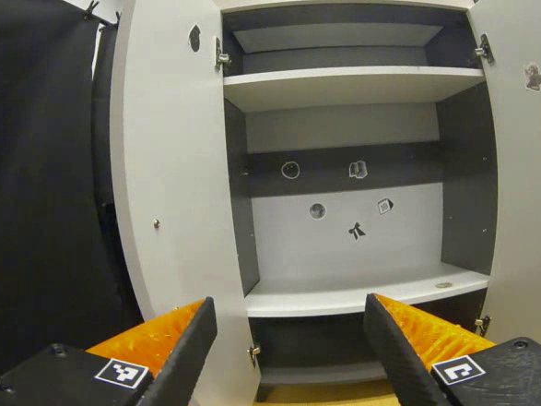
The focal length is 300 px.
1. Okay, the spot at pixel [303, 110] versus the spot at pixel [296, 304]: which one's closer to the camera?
spot at pixel [296, 304]
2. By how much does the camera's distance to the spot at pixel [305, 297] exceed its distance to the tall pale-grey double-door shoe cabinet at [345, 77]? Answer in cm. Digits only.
13.9
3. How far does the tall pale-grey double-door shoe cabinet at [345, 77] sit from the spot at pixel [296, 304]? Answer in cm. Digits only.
43.6
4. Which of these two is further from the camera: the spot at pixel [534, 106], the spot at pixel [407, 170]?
spot at pixel [407, 170]
